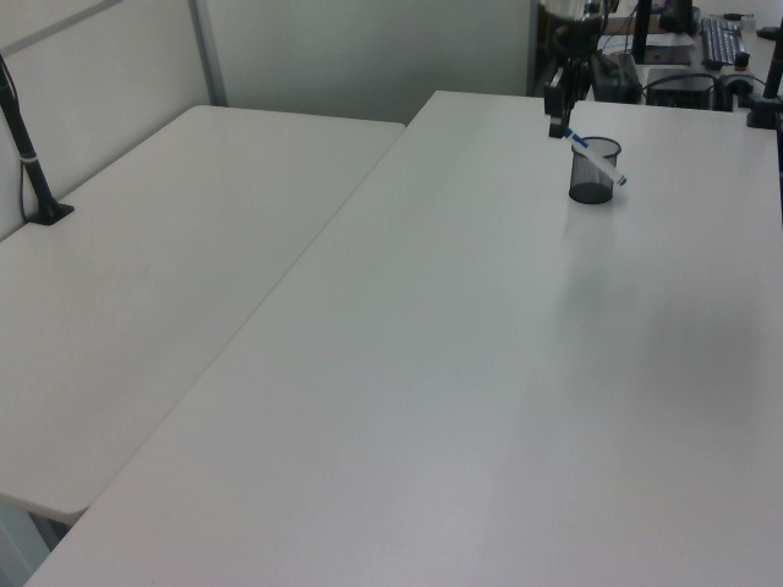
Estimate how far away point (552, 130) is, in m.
1.131
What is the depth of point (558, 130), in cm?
112.7
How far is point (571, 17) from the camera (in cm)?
103.0
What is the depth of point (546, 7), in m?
1.046
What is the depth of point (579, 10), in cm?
101.2
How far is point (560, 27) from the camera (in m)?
1.039
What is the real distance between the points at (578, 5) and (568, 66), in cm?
8.5
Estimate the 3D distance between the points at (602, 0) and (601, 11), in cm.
1.5
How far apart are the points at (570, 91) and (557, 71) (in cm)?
4.0
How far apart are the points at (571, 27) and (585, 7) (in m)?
0.032
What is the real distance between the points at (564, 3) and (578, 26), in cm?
3.8
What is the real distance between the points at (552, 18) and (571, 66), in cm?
7.3
